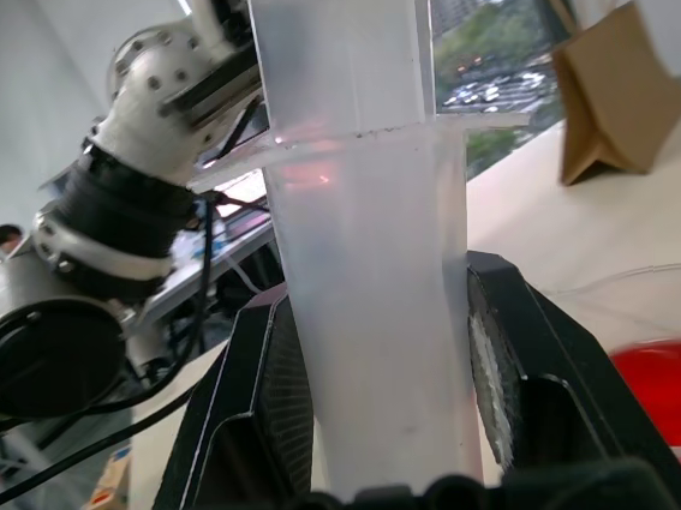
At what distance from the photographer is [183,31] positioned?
201mm

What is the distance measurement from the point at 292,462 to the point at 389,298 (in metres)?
0.029

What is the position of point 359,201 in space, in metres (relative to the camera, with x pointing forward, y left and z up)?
(0.076, -0.003, 0.009)

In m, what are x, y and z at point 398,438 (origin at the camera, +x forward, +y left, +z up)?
(0.090, -0.011, -0.035)

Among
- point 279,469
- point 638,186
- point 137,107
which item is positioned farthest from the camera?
point 638,186

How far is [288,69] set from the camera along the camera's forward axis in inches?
3.05

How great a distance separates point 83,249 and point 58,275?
1.8 cm

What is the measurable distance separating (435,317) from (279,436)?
0.107ft

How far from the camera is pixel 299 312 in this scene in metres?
0.084

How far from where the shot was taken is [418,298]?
0.079 m

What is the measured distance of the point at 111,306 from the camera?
24.0cm

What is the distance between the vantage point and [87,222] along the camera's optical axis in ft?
0.743

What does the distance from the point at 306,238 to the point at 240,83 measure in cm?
15.2

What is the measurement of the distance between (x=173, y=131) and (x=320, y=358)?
0.535ft

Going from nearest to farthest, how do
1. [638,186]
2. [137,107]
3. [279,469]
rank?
[279,469] < [137,107] < [638,186]

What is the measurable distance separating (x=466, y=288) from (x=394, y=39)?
0.044m

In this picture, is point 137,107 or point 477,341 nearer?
point 477,341

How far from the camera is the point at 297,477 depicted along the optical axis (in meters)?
0.069

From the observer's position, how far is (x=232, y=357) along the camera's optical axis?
73mm

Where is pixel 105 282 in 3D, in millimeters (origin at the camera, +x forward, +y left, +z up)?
(238, 119, -14)

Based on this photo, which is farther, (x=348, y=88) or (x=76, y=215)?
(x=76, y=215)

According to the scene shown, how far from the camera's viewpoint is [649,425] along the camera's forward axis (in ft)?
0.208

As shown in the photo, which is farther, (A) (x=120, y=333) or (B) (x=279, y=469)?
(A) (x=120, y=333)
